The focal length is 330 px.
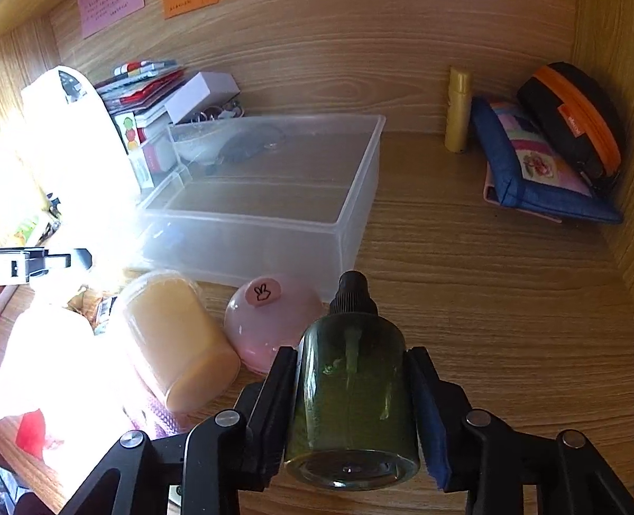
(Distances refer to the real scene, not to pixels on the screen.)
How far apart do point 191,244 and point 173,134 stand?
193 millimetres

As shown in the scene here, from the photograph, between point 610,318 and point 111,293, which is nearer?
point 610,318

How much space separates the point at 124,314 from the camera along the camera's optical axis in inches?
6.32

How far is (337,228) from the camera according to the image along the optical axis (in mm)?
179

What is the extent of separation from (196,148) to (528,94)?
0.38 meters

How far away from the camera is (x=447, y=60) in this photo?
12.74 inches

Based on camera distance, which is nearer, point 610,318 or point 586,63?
point 610,318

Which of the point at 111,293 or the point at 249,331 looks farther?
the point at 111,293

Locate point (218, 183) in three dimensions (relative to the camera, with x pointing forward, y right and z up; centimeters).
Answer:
(36.4, -11.6, 8.6)

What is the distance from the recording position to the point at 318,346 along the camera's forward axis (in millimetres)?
99

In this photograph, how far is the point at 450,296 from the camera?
8.27 inches

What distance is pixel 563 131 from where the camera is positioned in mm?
211

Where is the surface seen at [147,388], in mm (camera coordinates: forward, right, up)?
(162, -102, -74)

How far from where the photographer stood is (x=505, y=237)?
24.4 centimetres

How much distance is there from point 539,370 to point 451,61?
35.5 cm

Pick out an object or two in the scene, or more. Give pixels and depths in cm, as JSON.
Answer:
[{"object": "dark green spray bottle", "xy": [352, 380], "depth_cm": 8.7}]

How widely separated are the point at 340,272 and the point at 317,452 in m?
0.14

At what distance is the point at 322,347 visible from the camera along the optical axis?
3.87 inches
